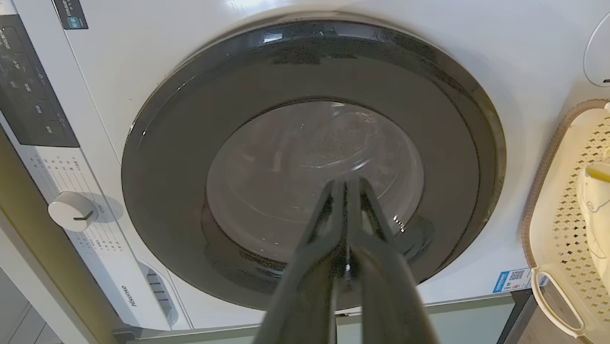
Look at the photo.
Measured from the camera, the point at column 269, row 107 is 40.2 cm away.
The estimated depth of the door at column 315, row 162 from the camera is 49.3 cm.
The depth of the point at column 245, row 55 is 34.4 cm.
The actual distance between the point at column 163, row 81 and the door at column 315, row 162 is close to 21.6 cm.
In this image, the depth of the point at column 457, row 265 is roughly 61.0 cm.
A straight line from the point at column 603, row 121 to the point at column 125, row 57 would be 56.6 cm long.
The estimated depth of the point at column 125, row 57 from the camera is 37.9 cm.
